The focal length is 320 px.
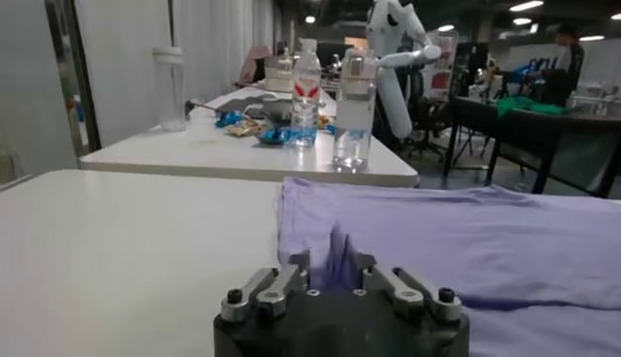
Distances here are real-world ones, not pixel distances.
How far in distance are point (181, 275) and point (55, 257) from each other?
0.12 m

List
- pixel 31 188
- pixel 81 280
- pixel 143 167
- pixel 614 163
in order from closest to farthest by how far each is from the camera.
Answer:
pixel 81 280 < pixel 31 188 < pixel 143 167 < pixel 614 163

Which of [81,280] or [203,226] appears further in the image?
[203,226]

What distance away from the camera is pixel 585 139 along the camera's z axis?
217.0cm

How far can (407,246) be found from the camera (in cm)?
34.4

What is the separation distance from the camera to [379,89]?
211.4 centimetres

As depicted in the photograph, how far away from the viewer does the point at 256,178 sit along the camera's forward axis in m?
0.56

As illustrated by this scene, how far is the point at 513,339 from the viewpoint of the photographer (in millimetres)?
228

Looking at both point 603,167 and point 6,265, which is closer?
point 6,265

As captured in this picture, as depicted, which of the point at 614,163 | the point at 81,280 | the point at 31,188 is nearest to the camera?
the point at 81,280

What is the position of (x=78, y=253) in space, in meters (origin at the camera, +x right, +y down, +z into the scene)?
(-0.217, 0.065, 0.296)

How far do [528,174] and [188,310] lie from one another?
3.96 metres

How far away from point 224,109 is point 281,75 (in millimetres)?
1044

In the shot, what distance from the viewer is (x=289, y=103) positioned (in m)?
1.39

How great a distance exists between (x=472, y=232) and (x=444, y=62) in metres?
5.19

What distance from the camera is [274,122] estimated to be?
87.7 centimetres

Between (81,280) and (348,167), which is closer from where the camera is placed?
(81,280)

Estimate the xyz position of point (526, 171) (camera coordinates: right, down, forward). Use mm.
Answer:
(2360, -136, 3475)

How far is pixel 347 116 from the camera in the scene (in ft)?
1.89

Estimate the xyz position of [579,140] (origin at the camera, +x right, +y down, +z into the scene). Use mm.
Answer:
(1866, -301, 2198)

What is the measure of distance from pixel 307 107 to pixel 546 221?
48.4 centimetres

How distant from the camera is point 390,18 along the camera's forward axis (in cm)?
193.6

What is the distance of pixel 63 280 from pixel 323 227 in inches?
9.65
